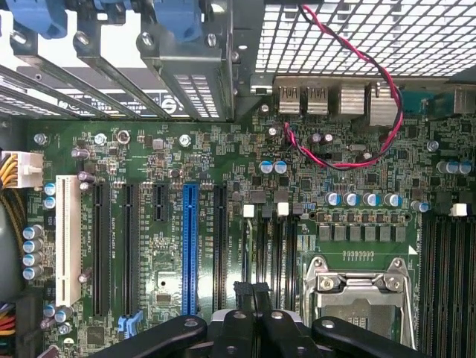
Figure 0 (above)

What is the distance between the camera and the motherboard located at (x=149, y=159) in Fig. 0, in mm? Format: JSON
{"result_mm": 202}
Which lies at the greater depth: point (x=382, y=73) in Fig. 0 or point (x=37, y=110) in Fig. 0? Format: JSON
{"result": "point (x=37, y=110) in Fig. 0"}
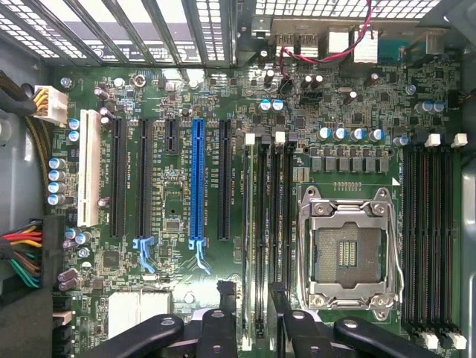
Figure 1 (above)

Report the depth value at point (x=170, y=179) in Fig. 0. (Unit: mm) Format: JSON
{"result_mm": 202}
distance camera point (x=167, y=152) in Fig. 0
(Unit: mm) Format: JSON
{"result_mm": 202}
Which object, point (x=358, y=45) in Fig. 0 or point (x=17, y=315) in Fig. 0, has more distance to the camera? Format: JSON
{"result": "point (x=17, y=315) in Fig. 0"}
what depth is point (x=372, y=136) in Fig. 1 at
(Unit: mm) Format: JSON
{"result_mm": 223}
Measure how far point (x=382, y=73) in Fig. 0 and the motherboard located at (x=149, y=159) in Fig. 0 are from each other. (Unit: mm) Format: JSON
{"result_mm": 152}
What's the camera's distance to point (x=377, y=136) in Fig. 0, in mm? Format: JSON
{"result_mm": 201}
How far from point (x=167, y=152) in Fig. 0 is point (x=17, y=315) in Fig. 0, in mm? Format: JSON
{"result_mm": 138}
